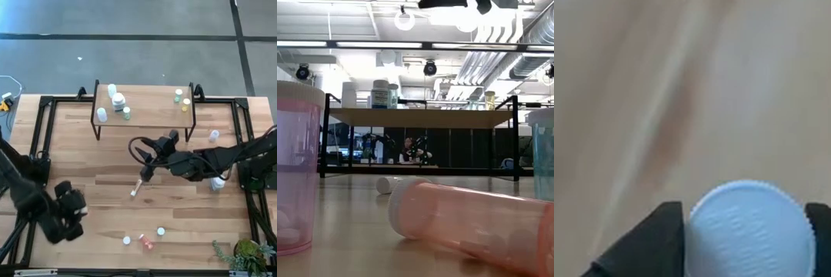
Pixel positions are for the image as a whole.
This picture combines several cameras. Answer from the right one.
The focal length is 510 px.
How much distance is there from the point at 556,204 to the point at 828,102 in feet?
0.474

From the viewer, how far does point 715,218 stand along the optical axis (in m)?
0.097

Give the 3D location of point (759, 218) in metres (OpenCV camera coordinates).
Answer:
(0.013, 0.015, 0.095)

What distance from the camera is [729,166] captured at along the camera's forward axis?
0.821 feet

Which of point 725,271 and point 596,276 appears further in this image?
point 725,271

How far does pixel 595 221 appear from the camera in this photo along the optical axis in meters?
0.242

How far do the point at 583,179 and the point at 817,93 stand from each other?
0.411 ft

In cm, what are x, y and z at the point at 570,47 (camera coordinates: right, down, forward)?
(-6.1, -4.5, 25.5)

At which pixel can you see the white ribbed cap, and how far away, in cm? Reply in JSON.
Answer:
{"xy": [749, 251], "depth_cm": 9.5}

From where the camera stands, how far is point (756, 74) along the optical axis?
259 millimetres

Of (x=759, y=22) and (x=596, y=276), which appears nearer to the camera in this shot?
(x=596, y=276)

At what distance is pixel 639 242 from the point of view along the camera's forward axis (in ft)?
0.276

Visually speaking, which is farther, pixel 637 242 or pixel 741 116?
pixel 741 116

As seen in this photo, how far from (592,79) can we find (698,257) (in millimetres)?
173

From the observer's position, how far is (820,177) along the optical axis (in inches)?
9.93

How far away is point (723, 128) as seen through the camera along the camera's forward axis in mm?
253

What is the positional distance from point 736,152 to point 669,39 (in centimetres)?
6.7

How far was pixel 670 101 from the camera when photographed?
25.4cm
